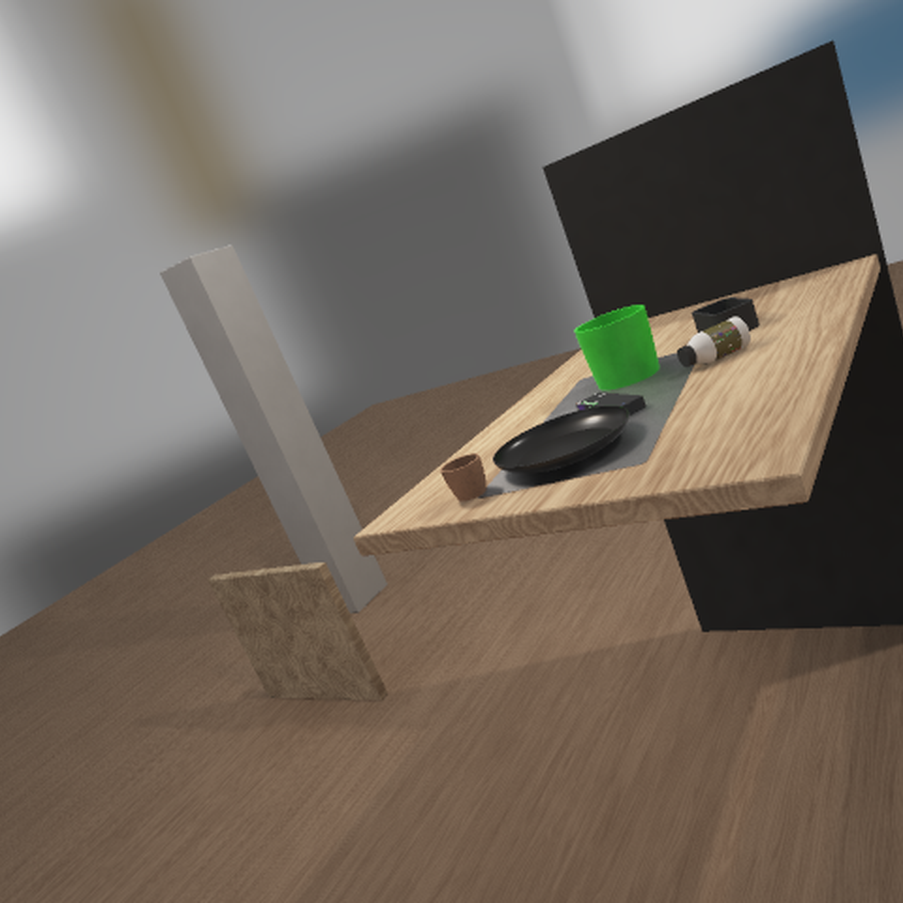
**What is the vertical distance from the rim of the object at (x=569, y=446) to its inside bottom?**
2.0 centimetres

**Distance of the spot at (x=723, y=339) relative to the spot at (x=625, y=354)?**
14.3 centimetres

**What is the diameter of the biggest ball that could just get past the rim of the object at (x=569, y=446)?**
17.9 centimetres

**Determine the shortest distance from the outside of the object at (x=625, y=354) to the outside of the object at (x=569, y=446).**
15.5 centimetres

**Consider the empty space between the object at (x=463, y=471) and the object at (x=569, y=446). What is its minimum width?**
1.6 centimetres

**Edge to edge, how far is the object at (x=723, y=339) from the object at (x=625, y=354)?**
5.8 centimetres

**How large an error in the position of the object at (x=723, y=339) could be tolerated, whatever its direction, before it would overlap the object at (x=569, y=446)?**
16.8 centimetres

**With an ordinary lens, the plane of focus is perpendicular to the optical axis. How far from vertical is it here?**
14°

